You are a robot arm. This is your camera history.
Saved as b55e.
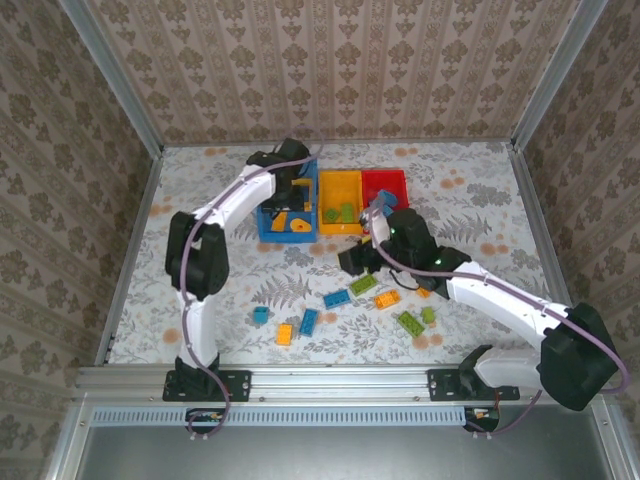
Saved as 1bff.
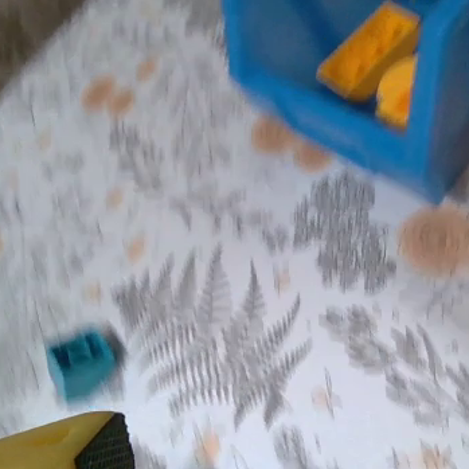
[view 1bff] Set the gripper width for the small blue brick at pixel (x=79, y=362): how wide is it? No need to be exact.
Probably around 4cm.
